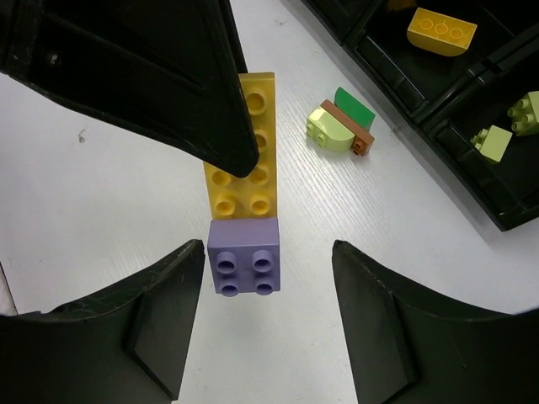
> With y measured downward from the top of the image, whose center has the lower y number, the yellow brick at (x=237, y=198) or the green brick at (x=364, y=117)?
the green brick
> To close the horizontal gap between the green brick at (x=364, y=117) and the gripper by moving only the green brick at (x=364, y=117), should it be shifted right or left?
left
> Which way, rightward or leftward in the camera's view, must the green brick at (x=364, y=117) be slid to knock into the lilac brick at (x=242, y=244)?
leftward
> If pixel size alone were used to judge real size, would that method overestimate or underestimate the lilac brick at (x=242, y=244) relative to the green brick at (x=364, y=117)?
overestimate
